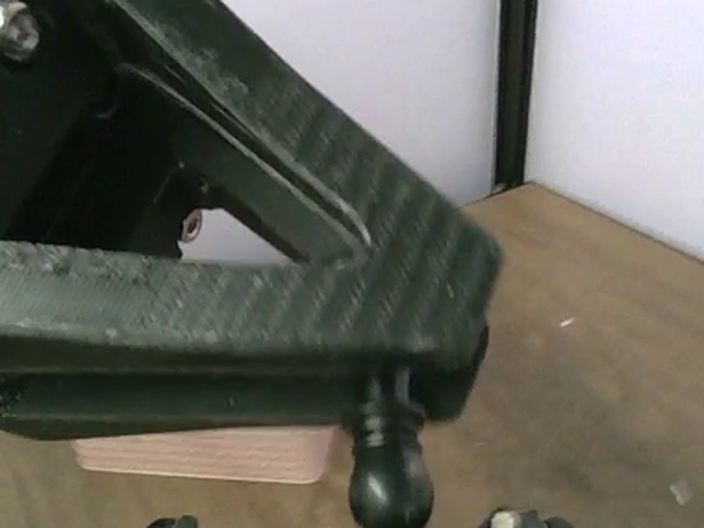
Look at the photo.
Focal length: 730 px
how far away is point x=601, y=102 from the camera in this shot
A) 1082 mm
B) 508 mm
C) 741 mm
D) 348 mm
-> C
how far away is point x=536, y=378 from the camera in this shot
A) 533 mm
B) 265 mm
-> A
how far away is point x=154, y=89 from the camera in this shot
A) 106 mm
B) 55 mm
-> A
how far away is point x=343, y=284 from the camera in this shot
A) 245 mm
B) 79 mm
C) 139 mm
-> B
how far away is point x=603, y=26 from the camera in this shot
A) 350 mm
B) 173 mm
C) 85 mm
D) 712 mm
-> D
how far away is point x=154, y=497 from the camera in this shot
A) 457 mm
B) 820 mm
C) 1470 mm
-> A
